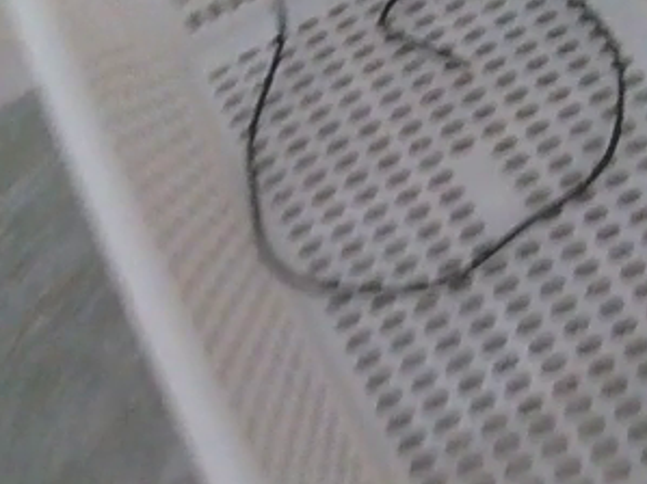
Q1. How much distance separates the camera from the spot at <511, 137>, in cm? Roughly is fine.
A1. It's about 37 centimeters away.

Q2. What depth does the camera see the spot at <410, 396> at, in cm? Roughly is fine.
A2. Estimated at 33 centimeters.

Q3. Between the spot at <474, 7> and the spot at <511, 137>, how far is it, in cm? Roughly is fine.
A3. My estimate is 7 centimeters.

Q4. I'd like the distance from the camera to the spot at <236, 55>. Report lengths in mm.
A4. 413 millimeters, roughly.

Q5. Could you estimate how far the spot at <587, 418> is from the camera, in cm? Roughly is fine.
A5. Looks like 31 centimeters.

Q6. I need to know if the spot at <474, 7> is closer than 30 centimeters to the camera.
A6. No.

